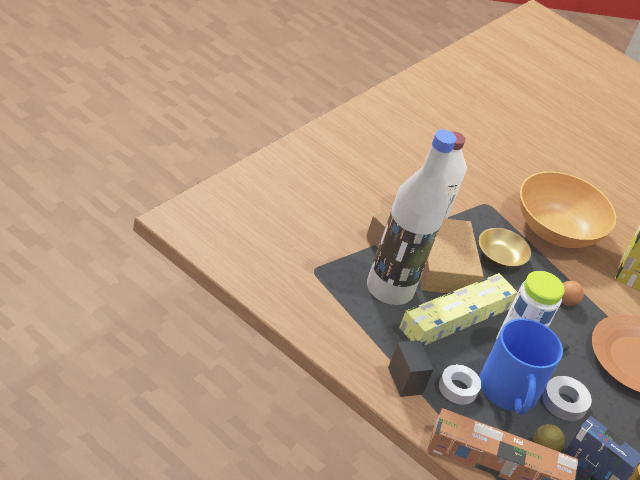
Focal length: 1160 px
Input: Say how far the box at <452, 259> is from the ball at <550, 437>. (in m) Reply in plain English.
Output: Close to 0.34 m.
Input: Which is at a greater distance from the camera, the ball at <550, 437> or the spot at pixel <385, 206>? Reply in plain English.
Output: It would be the spot at pixel <385, 206>.
Input: Give the depth of the bowl at <566, 209> relative to the camera. (in m) Reply in plain English.
Output: Estimated at 2.01 m.
Input: Determine whether the spot at pixel <146, 361> is positioned at a distance of less than 2 m from the camera.
Output: no
Input: Report the depth value at the box at <452, 259>. (in m) Reply in plain English.
Output: Depth: 1.80 m.
Input: Roughly how far is the bowl at <566, 209> from the spot at pixel <608, 109> in the actual scene, in m? Reply in plain English.
Output: About 0.37 m, straight-line.
Input: What's the camera's distance to the spot at pixel <608, 109>, in m? Reply in plain English.
Output: Roughly 2.29 m.
Input: Which one is less deep in the scene, the spot at pixel <510, 245> or the spot at pixel <105, 305>? Reply in plain English.
Output: The spot at pixel <510, 245> is nearer.
